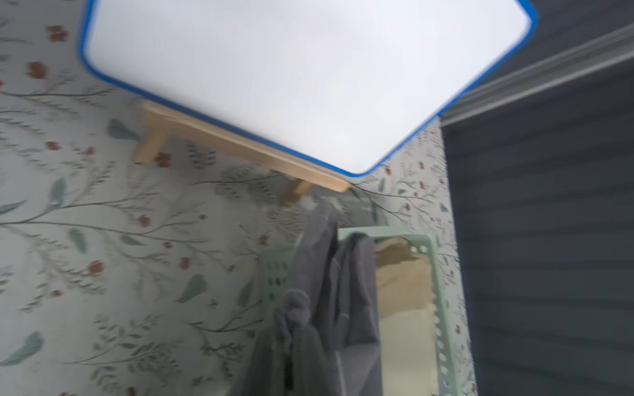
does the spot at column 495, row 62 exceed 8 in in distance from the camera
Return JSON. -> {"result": true}
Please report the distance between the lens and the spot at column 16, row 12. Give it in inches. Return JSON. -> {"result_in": 9.2}
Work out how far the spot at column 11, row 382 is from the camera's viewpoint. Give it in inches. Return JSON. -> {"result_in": 8.4}
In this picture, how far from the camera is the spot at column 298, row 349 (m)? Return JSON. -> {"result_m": 0.085}
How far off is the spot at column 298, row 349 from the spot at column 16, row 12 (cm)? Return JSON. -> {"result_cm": 35.4}
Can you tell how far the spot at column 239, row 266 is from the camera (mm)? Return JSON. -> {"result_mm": 351}
